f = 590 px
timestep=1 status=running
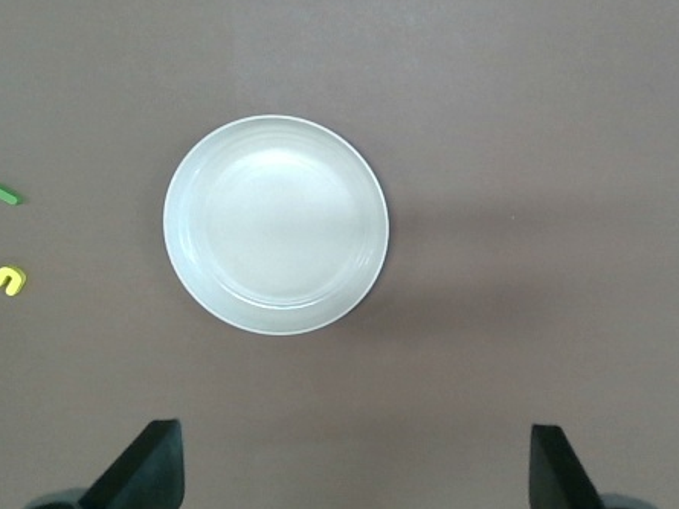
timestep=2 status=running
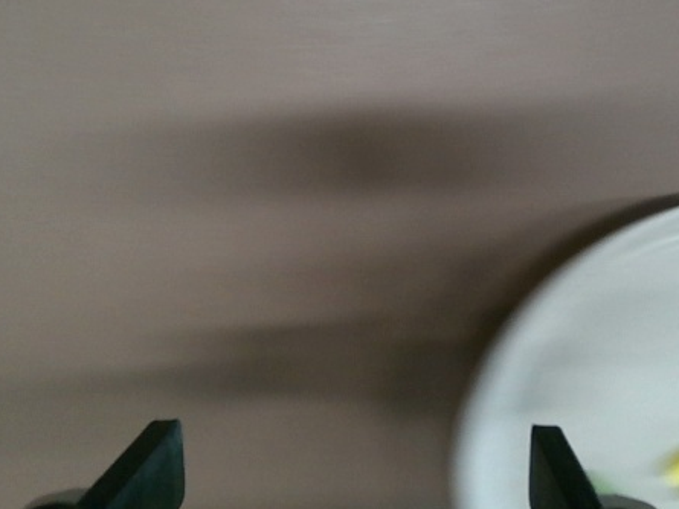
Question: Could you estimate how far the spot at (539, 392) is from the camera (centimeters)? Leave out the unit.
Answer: 21.8

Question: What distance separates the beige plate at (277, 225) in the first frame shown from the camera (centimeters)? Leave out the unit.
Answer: 54.7

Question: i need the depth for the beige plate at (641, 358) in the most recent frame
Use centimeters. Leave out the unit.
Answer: 21.2

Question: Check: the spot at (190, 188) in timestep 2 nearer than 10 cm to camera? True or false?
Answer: false

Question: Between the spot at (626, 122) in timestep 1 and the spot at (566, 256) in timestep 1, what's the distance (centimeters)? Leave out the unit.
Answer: 13.3

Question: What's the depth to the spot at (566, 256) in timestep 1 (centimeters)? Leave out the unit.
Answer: 53.4

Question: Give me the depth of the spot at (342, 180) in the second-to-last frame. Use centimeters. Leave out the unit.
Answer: 53.1

